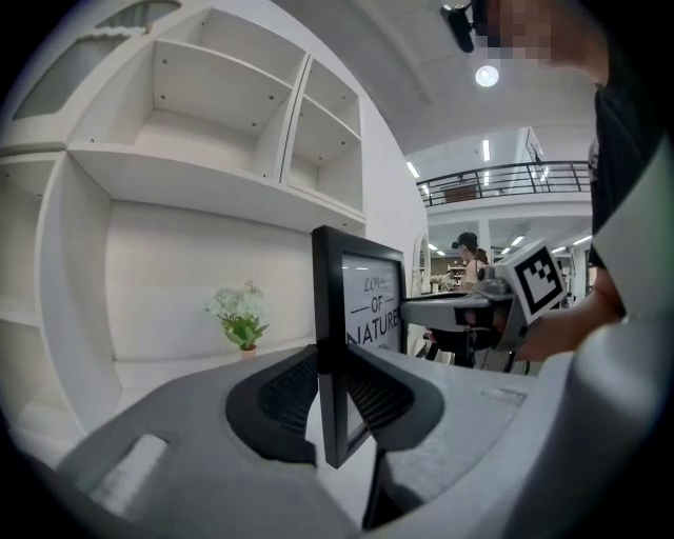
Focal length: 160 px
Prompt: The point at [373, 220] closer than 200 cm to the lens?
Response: yes

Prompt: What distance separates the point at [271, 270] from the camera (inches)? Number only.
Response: 20.6

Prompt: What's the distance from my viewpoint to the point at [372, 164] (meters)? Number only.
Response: 0.997

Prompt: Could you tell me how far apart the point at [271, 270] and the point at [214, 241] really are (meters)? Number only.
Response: 0.202

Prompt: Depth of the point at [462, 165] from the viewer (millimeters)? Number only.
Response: 3056

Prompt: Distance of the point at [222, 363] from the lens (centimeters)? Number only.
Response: 38.3

